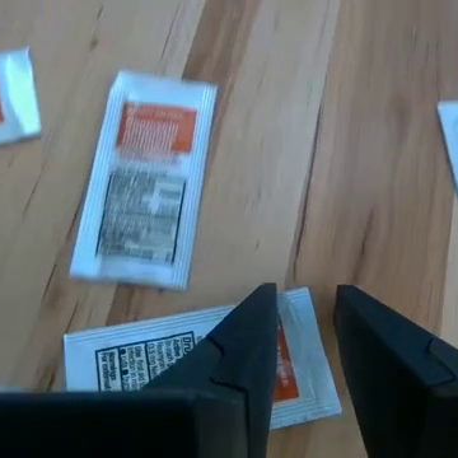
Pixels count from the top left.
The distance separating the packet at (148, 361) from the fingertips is 4.4cm.
